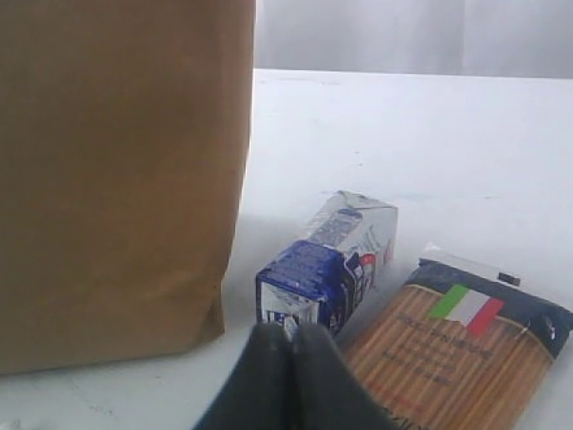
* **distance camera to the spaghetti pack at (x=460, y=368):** 0.314 metres
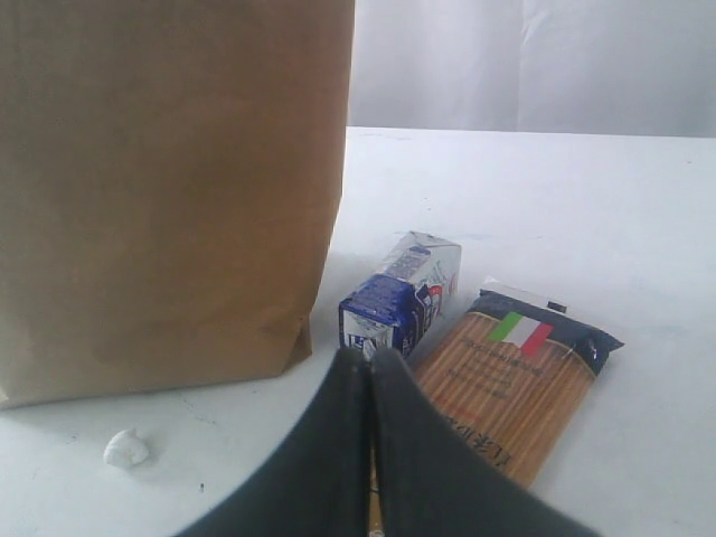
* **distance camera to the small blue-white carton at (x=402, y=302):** 0.342 metres
